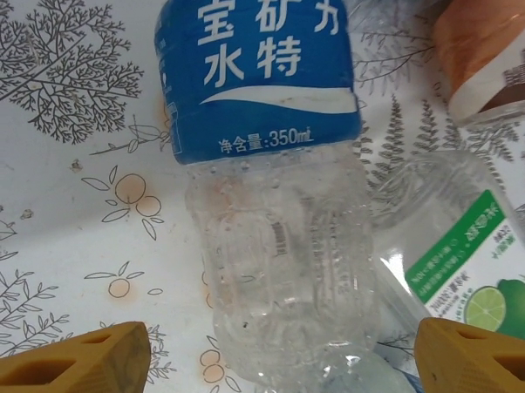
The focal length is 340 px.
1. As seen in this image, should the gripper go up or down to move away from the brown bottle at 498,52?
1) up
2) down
2
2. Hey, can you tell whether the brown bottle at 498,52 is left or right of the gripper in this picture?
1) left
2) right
2
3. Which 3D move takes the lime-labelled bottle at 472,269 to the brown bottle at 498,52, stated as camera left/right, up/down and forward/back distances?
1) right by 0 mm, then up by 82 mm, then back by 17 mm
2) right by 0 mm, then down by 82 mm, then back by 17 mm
1
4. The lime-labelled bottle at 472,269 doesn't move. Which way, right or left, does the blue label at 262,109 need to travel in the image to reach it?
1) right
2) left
1
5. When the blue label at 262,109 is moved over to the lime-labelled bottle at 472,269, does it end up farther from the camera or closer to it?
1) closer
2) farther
2
